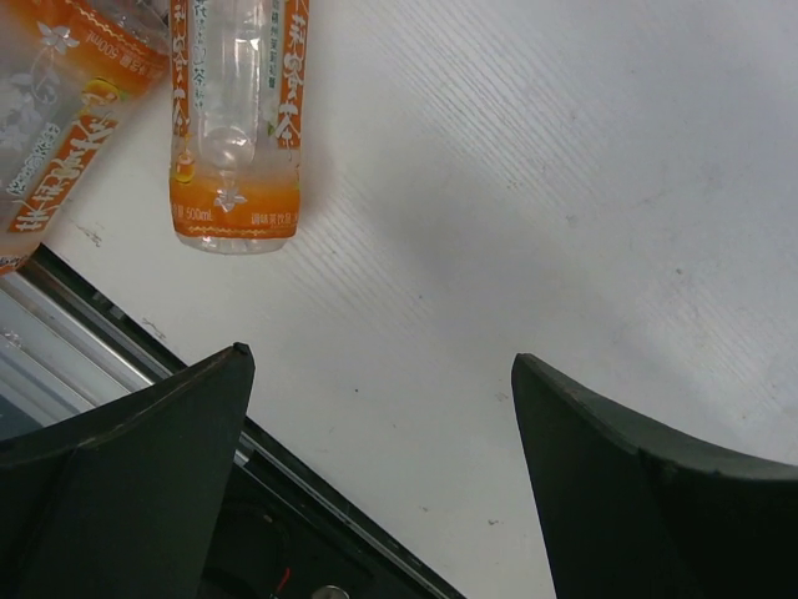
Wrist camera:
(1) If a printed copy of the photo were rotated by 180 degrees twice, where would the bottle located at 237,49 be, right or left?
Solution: Left.
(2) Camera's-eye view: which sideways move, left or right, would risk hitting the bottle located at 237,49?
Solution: Left.
